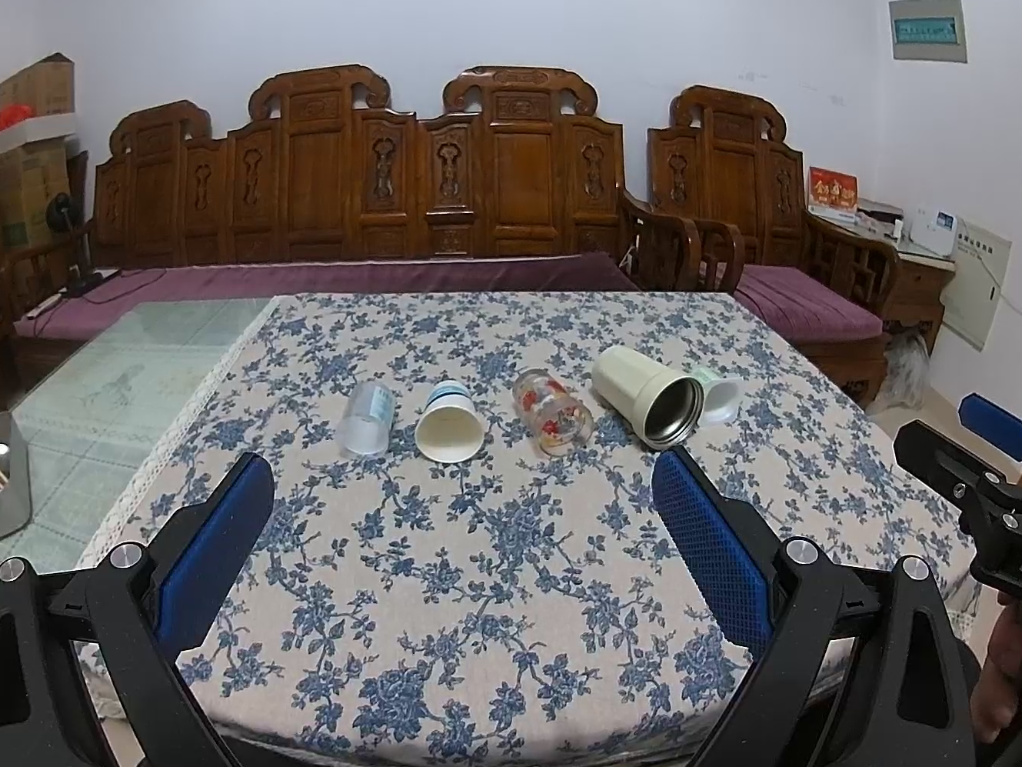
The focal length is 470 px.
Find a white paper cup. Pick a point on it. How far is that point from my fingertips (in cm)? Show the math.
Where the fingertips would meet: pixel (463, 443), depth ~ 13.1 cm
White paper cup: pixel (450, 431), depth ~ 48.1 cm
Ahead = object depth - fingertip depth = 48.1 - 13.1 = 35.0 cm
Right of the fingertips ~ -1.5 cm
Down from the fingertips ~ 8.0 cm
Total distance = sqrt(ahead**2 + right**2 + down**2) = sqrt(35.0**2 + (-1.5)**2 + 8.0**2) = 35.9 cm
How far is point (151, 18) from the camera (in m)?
1.320
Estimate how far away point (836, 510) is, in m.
0.367
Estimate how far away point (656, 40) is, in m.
1.387
